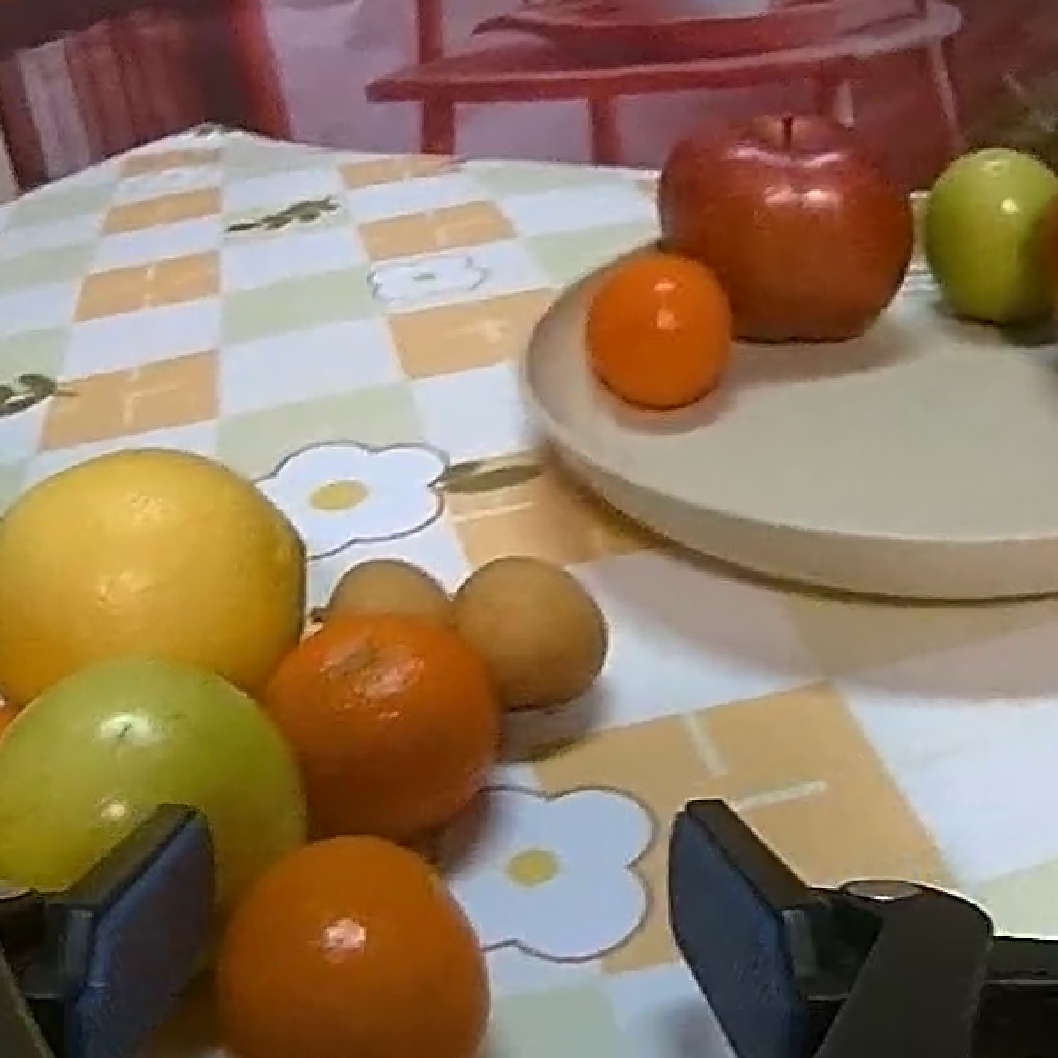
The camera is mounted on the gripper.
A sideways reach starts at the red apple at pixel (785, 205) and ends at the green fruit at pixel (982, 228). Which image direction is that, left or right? Right
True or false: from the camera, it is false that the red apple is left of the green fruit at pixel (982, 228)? False
